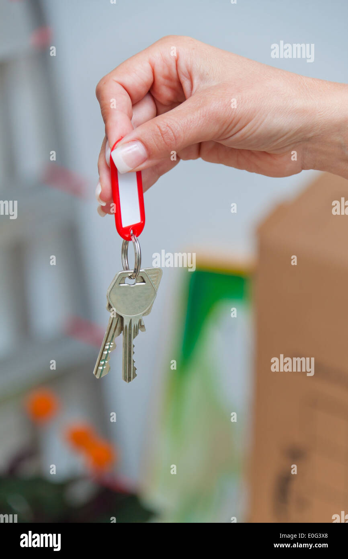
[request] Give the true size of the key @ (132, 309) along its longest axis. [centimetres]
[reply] 5.5
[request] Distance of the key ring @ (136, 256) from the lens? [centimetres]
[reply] 41.5
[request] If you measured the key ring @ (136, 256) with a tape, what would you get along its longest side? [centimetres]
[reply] 2.2
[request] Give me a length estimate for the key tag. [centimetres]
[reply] 5.0
